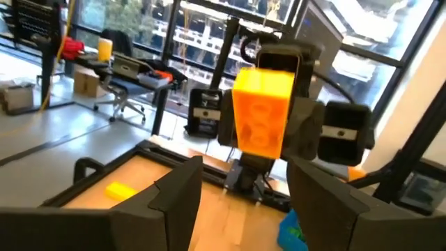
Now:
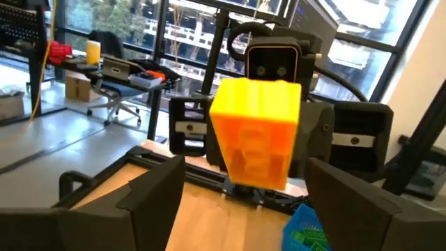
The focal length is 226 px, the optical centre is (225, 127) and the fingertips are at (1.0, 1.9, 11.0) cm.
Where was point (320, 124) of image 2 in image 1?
[313, 116]
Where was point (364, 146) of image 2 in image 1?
[348, 139]
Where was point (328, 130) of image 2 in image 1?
[318, 122]
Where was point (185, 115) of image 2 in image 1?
[202, 104]
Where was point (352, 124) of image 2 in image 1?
[340, 121]
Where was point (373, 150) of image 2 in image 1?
[355, 142]
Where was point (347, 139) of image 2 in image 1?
[334, 132]
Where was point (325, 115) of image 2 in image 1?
[318, 109]
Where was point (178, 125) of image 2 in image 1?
[196, 110]
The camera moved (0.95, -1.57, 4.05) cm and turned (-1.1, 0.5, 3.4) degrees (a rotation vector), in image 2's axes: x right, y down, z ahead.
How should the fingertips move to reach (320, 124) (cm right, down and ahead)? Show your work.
Match in image 1: (313, 116)
Lens distortion: small
Corrected for the turn = (313, 116) rotated by (1.1, -0.5, -3.4) degrees = (310, 107)
Parallax in y = 107 - 124 = -17 px
Pixels from centre = 107 - 127 = -20 px
Depth = (focal length · move down - pixels from centre · move ahead) / parallax = (226 · (-1.57) - (-20) · 4.05) / (-17) = (-354.82 - (-81)) / (-17) = -273.82 / (-17) = 16.1 cm
Right of the camera = (x - centre x) · depth / focal length = (320 - 225) · 16.1 / 226 = 6.8 cm
Down from the camera = (y - centre y) · depth / focal length = (124 - 127) · 16.1 / 226 = -0.2 cm
From the fingertips = (right, down, depth) - fingertips = (6.8, -0.2, 16.1) - (1.0, 1.9, 11.0) = (5.8, -2.1, 5.1) cm
Between the fingers? no
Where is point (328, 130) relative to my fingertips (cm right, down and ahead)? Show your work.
Match in image 1: (318, 122)
Lens distortion: small
Corrected for the turn = (318, 122) rotated by (1.1, -0.5, -3.4) degrees = (315, 112)
Parallax in y = 112 - 130 = -18 px
Pixels from centre = 112 - 127 = -15 px
Depth = (focal length · move down - pixels from centre · move ahead) / parallax = (226 · (-1.57) - (-15) · 4.05) / (-18) = (-354.82 - (-60.75)) / (-18) = -294.07 / (-18) = 16.3 cm
Right of the camera = (x - centre x) · depth / focal length = (328 - 225) · 16.3 / 226 = 7.4 cm
Down from the camera = (y - centre y) · depth / focal length = (130 - 127) · 16.3 / 226 = 0.2 cm
From the fingertips = (right, down, depth) - fingertips = (7.4, 0.2, 16.3) - (1.0, 1.9, 11.0) = (6.4, -1.7, 5.3) cm
Between the fingers? no
